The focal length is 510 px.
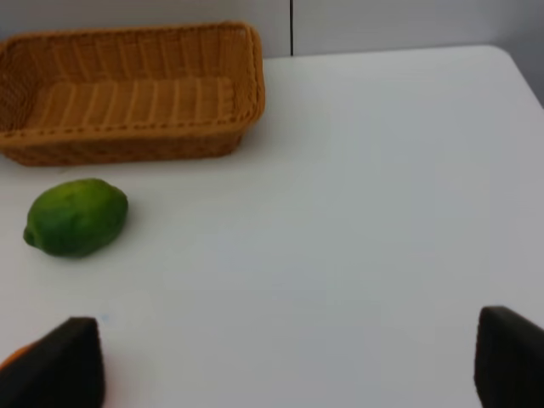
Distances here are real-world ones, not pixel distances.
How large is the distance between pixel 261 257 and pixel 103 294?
5.46 inches

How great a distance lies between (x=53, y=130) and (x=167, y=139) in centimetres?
10.4

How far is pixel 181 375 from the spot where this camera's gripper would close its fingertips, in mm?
293

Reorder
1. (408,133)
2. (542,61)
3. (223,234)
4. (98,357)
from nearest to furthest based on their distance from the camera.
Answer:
(98,357), (223,234), (408,133), (542,61)

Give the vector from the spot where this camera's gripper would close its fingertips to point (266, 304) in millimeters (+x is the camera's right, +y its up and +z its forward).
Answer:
(-8, -49, 303)

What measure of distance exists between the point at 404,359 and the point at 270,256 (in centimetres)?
14.1

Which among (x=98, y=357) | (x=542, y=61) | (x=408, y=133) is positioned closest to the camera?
(x=98, y=357)

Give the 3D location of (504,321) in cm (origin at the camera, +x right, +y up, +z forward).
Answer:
(4.8, -2.3, 10.6)

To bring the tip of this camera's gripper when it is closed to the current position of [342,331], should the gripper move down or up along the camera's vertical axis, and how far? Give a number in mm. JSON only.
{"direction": "down", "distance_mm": 67}

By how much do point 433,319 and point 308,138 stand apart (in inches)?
9.39

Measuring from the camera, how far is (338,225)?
474mm

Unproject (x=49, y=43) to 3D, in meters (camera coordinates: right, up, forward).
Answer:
(-0.252, 0.187, 0.591)

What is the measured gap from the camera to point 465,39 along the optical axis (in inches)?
25.71

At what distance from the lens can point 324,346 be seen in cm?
39.6

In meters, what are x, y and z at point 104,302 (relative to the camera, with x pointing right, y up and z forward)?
(-0.140, -0.079, 0.434)

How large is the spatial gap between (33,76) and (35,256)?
25.3 cm

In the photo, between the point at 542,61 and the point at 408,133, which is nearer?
the point at 408,133

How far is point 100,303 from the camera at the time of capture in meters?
0.434

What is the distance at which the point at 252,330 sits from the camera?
1.340ft

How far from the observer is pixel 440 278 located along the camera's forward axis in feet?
1.412

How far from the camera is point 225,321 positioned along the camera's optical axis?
1.362 ft

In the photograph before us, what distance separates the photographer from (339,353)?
1.285ft

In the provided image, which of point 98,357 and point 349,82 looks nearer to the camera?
point 98,357

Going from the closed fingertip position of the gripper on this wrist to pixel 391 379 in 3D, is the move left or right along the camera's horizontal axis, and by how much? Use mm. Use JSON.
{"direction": "right", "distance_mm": 83}

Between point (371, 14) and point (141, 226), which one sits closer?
point (141, 226)

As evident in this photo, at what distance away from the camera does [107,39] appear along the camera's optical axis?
0.590 metres

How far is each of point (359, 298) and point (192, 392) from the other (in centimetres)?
15.0
